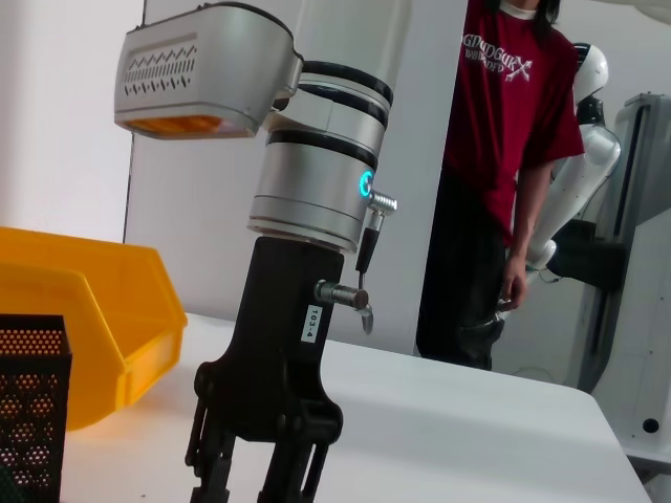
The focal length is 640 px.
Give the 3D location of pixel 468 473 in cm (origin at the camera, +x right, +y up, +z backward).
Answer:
(10.2, -16.1, -47.3)

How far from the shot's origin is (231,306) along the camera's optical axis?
2.708ft

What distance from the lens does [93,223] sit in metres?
0.770

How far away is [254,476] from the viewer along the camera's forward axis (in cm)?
42.4

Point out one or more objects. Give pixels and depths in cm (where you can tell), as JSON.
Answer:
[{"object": "pen holder", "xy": [26, 409], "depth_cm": 29.2}, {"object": "trash can", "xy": [93, 313], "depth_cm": 41.2}, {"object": "red shirt", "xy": [509, 136]}]

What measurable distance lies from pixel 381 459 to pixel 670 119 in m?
1.673

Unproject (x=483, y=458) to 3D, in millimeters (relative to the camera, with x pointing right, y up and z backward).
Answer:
(121, -160, -502)

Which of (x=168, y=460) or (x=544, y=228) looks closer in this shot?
(x=168, y=460)

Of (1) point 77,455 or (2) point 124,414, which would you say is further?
(2) point 124,414

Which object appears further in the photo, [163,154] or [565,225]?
[565,225]

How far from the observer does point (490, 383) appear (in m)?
0.695

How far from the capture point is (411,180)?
2.543 feet

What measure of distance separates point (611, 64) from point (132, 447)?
6.904 ft

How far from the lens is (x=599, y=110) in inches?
75.09

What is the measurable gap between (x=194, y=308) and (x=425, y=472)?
45.0 cm

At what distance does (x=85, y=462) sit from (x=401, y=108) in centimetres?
52.8

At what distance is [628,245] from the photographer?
1.824 m

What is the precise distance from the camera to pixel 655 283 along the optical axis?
1.768m
